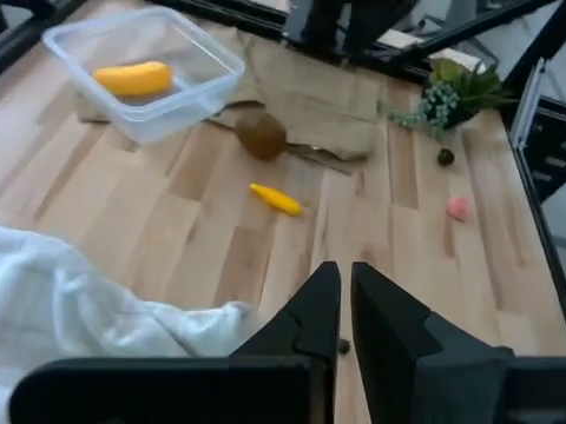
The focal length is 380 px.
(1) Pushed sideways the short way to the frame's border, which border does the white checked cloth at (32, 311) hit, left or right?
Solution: left
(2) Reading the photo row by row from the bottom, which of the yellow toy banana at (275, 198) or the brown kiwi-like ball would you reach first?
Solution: the yellow toy banana
